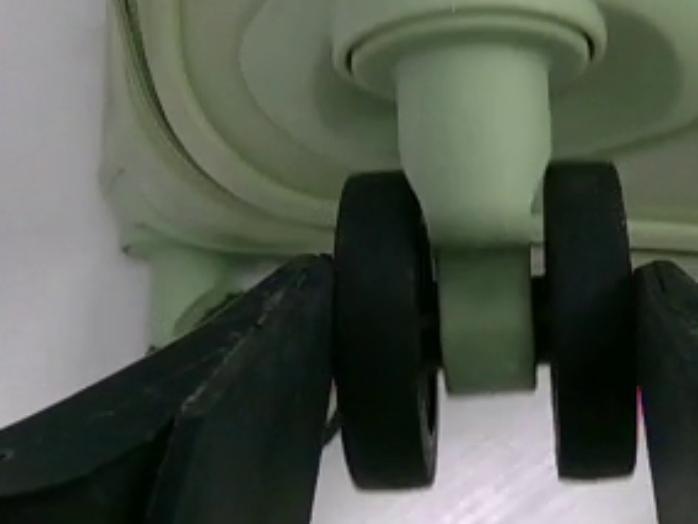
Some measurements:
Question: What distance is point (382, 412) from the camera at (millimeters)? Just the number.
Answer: 147

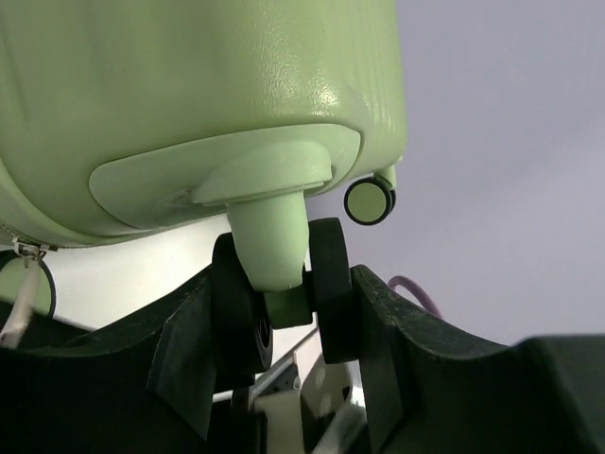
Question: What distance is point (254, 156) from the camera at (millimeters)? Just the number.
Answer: 101

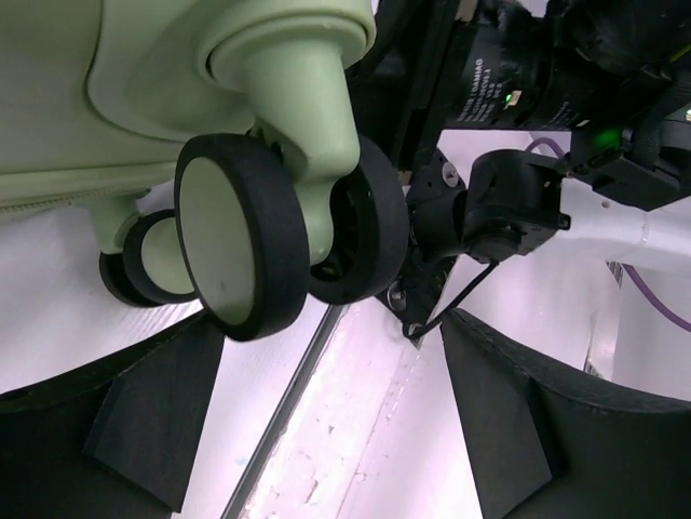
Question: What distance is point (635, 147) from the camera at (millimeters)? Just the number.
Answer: 219

